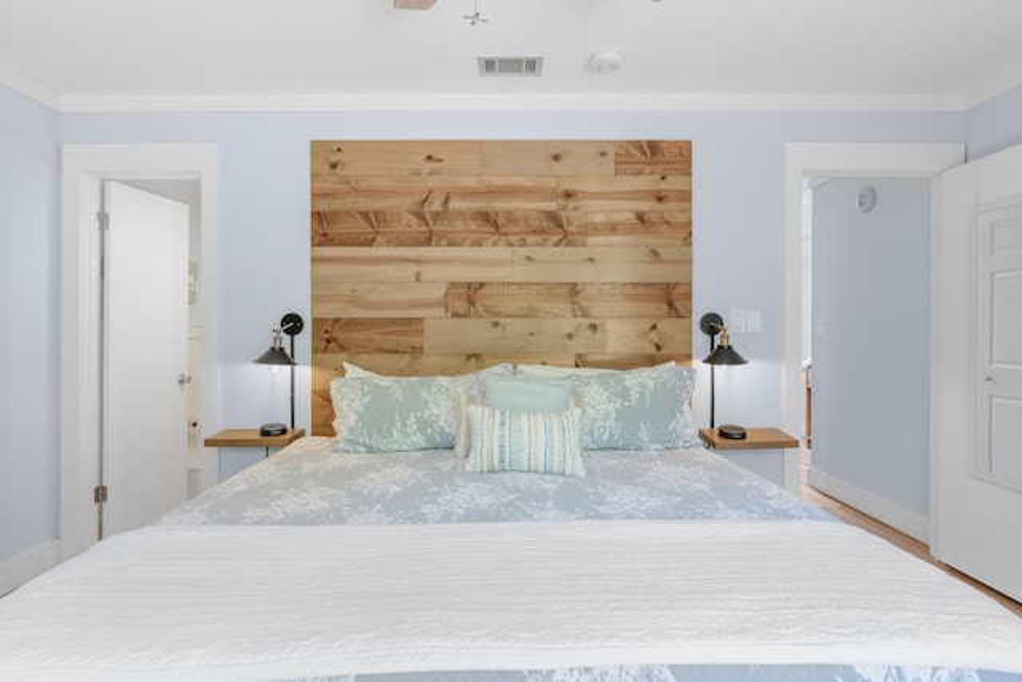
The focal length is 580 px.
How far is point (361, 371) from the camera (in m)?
2.725
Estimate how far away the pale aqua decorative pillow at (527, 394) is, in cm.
227.9
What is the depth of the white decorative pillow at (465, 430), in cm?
230.5
